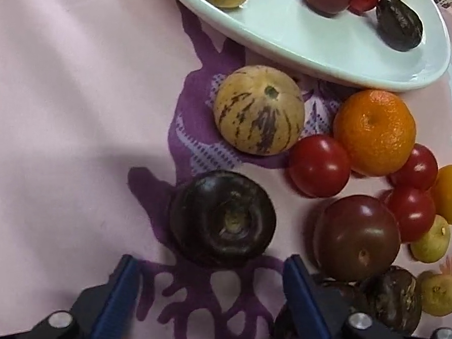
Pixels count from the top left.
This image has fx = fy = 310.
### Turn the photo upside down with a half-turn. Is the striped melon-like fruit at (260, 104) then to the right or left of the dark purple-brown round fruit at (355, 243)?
right

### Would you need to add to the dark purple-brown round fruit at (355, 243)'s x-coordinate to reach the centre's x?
no

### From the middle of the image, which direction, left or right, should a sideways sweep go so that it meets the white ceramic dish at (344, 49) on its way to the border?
right

